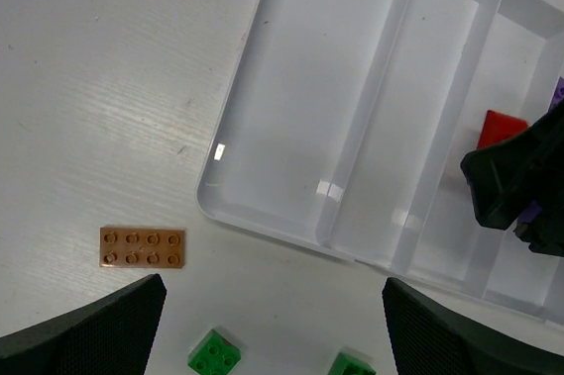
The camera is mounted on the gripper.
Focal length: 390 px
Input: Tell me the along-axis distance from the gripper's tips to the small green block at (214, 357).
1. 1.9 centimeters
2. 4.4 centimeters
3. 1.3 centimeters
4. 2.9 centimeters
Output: 2
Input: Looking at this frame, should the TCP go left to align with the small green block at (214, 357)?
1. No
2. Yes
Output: 2
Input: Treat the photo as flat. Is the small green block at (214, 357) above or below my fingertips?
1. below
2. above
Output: 1
